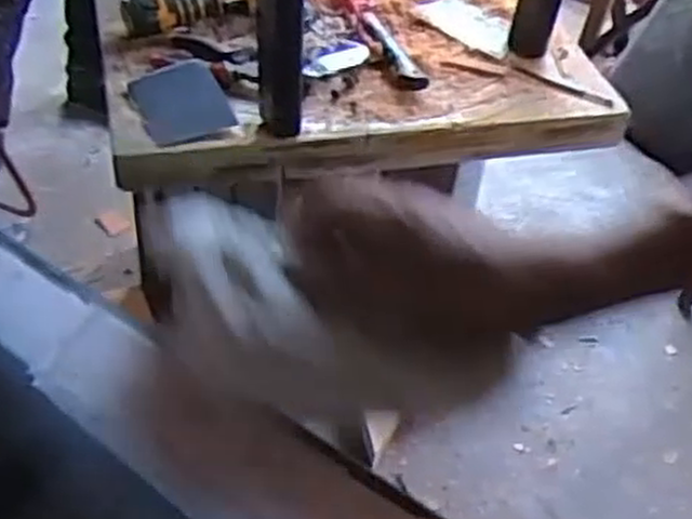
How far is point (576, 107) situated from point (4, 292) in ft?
2.605

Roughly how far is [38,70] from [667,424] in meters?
1.527

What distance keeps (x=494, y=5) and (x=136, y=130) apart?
54.3 cm

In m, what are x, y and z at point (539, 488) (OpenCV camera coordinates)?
(0.279, 0.331, 1.225)

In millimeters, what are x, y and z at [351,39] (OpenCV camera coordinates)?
(7, -272, 1052)

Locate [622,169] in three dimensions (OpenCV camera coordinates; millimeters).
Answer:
(555, -181, 1700)

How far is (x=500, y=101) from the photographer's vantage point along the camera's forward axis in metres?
1.009

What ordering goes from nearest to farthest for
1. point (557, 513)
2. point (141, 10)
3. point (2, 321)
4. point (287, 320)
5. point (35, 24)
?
point (287, 320)
point (2, 321)
point (141, 10)
point (557, 513)
point (35, 24)

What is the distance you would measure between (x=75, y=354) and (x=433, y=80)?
729 millimetres

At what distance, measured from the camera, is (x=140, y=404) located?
347 millimetres

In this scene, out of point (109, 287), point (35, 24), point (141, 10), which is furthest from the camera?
point (35, 24)

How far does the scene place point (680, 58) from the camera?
1.861 m

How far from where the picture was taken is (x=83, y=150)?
5.713 feet

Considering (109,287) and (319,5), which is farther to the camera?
(109,287)

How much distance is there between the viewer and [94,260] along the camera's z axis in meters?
1.448

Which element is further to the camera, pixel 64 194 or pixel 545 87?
pixel 64 194

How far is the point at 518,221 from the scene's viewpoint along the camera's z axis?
5.511ft

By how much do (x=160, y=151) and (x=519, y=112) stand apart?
1.368 ft

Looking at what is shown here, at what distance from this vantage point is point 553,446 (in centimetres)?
127.0

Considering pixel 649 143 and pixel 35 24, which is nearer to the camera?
pixel 649 143

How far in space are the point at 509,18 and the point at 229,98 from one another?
42.5 centimetres

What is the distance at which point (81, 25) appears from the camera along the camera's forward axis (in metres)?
1.762

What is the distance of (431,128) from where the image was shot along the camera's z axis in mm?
946
